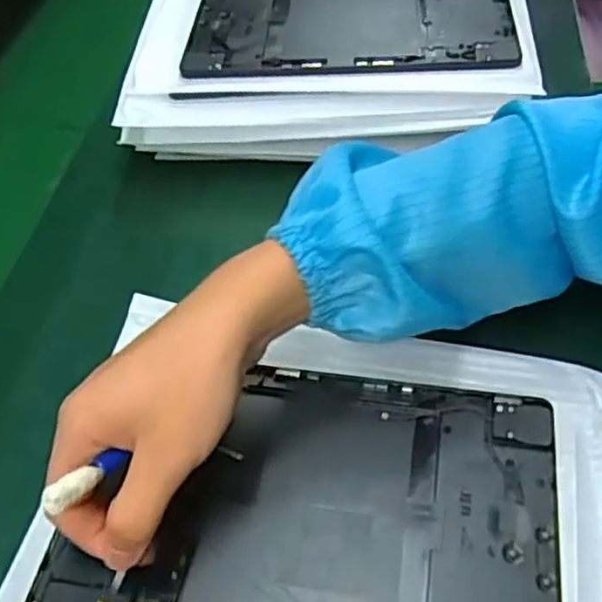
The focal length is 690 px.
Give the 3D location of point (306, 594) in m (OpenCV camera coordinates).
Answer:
(0.004, 0.130, 0.335)

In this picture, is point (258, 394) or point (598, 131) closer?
point (598, 131)

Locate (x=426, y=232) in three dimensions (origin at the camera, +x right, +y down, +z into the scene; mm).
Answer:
(59, -33, 322)

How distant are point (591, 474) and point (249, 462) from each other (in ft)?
0.564

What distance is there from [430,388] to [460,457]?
4.0cm

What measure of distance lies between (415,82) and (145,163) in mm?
215

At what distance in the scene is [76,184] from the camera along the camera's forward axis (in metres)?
0.506

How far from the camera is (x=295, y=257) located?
0.310 metres

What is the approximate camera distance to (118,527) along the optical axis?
29.9 centimetres

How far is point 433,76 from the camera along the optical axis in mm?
441

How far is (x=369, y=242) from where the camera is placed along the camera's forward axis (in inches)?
11.76

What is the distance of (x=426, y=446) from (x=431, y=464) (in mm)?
10

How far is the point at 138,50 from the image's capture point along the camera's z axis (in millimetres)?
486

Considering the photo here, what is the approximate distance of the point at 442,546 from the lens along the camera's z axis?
1.109 feet

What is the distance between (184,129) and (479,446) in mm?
270

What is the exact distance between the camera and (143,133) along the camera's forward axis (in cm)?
46.5

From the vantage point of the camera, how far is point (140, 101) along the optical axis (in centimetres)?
46.3

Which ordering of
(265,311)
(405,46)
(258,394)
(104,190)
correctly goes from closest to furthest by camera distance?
(265,311)
(258,394)
(405,46)
(104,190)

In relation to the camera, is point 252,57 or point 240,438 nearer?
point 240,438

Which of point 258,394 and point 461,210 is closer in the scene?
point 461,210

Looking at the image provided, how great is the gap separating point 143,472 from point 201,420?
3.0cm

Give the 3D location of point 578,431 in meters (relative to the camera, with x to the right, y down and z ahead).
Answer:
(0.144, 0.066, 0.362)

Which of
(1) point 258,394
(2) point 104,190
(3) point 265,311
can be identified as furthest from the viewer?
(2) point 104,190
